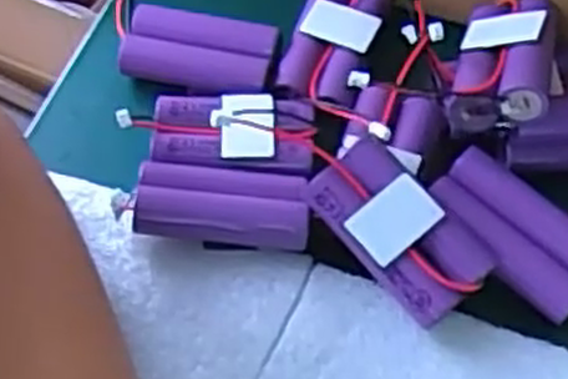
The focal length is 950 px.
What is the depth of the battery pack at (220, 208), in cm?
36.6
